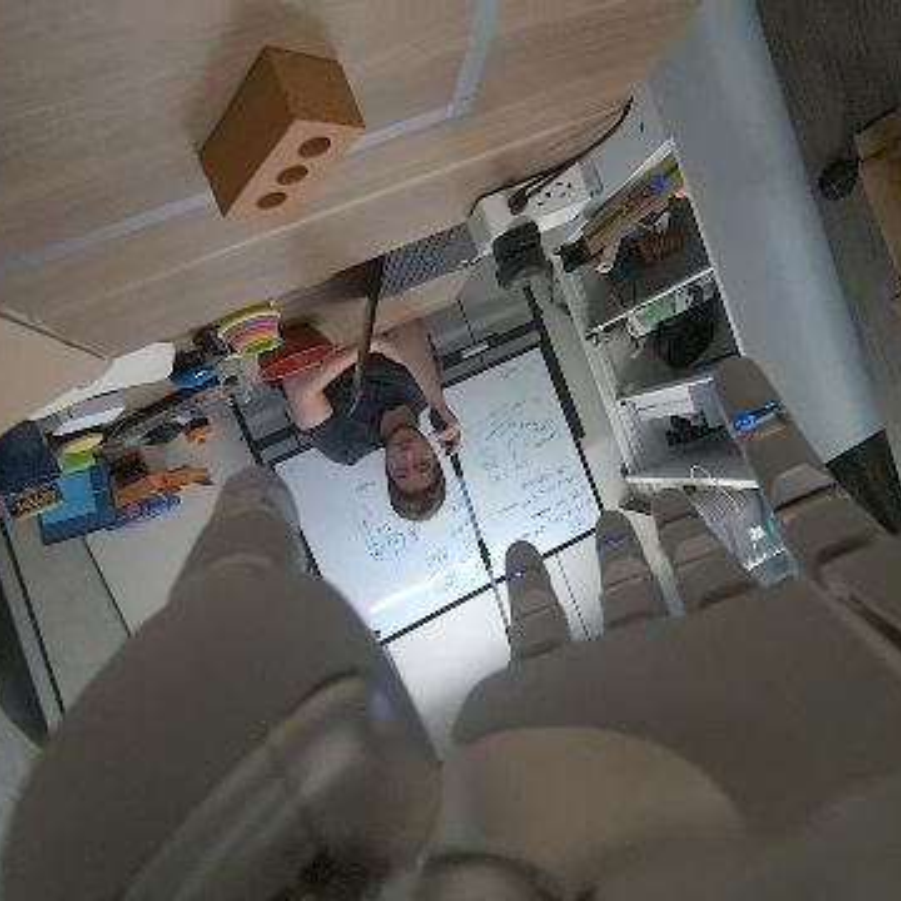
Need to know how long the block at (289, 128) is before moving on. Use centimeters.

approximately 11.1 centimeters

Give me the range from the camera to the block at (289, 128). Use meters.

approximately 0.309 meters

